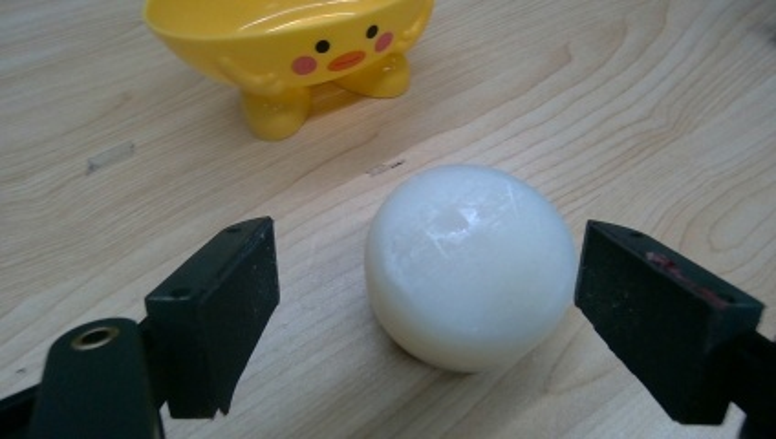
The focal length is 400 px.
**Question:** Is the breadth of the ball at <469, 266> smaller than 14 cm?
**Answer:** yes

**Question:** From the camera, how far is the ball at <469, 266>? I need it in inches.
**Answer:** Roughly 4.4 in from the viewpoint.

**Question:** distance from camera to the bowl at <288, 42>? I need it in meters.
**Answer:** Maybe 0.143 m.

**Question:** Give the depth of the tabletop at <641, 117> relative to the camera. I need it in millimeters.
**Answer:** About 201 mm.

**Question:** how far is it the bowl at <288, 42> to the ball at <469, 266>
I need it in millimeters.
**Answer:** They're about 102 mm apart.

